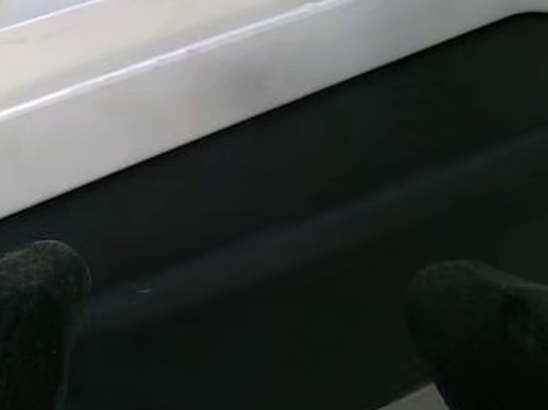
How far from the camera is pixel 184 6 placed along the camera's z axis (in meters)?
0.205

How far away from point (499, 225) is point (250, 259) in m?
0.077

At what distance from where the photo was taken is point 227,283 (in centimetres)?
16.3

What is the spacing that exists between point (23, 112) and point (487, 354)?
0.125 m

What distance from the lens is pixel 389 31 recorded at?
0.203m

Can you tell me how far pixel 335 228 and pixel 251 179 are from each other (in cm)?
2.9

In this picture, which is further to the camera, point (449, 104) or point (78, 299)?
point (449, 104)

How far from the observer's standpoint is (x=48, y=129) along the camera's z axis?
0.528 ft

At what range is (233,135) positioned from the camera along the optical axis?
0.194m

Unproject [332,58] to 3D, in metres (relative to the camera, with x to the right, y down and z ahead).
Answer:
(0.018, -0.046, 0.197)

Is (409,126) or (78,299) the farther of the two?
(409,126)

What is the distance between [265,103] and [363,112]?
1.26 inches

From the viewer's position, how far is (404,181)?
0.592ft

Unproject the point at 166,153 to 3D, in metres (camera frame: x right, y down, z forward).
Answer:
(-0.033, -0.016, 0.189)

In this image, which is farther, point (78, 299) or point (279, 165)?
point (279, 165)

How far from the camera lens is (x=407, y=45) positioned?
211 millimetres

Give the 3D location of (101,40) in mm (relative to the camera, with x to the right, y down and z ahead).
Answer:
(-56, -54, 195)

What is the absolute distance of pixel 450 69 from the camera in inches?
8.54

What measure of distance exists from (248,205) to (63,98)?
5.8cm

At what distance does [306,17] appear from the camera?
0.185 meters

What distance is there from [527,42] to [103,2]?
0.149 metres
